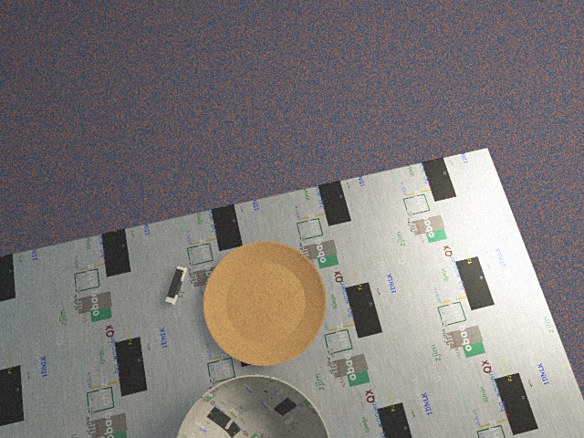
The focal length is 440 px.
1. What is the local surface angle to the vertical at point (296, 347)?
67 degrees.
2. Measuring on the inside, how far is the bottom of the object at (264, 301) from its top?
1.1 centimeters.
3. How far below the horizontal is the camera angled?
75 degrees.
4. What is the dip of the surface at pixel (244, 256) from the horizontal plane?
21 degrees.
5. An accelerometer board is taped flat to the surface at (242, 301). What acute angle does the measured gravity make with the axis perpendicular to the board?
0 degrees.
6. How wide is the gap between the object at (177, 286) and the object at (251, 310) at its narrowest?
3.7 centimeters.
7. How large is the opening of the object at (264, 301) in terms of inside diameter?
16.9 centimeters.
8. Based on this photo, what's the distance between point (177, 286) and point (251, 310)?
11.0 centimeters.
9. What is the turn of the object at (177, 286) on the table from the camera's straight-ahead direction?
16 degrees.
